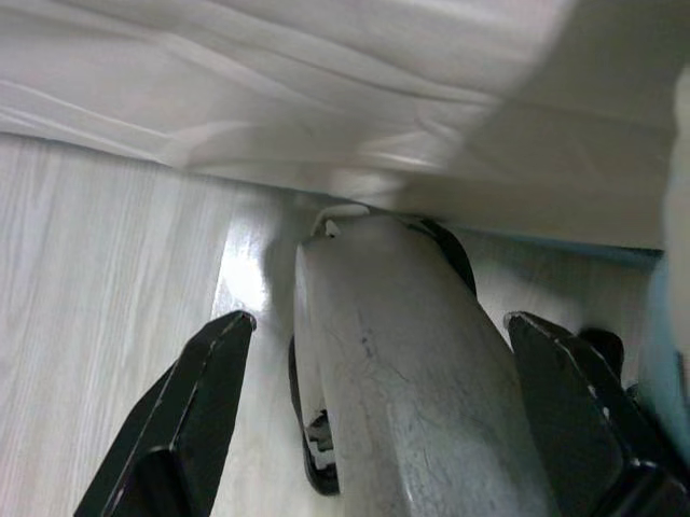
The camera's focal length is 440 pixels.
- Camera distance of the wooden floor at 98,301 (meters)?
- It's about 0.481 m away.
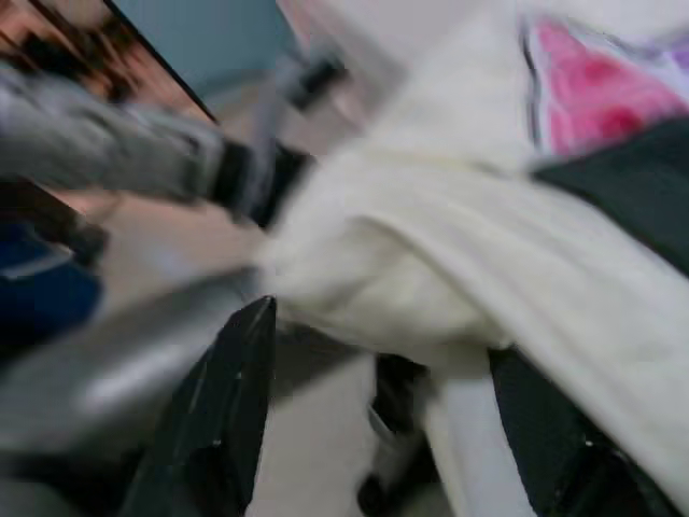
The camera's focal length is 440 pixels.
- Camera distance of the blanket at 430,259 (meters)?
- It's about 0.088 m away.
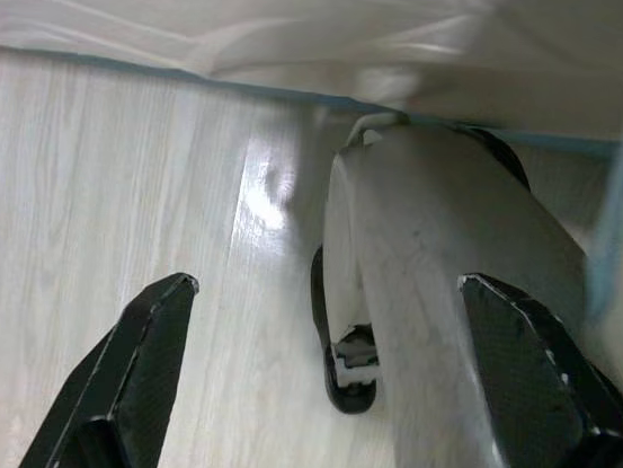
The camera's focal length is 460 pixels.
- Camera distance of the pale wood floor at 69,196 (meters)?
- It's about 0.526 m away.
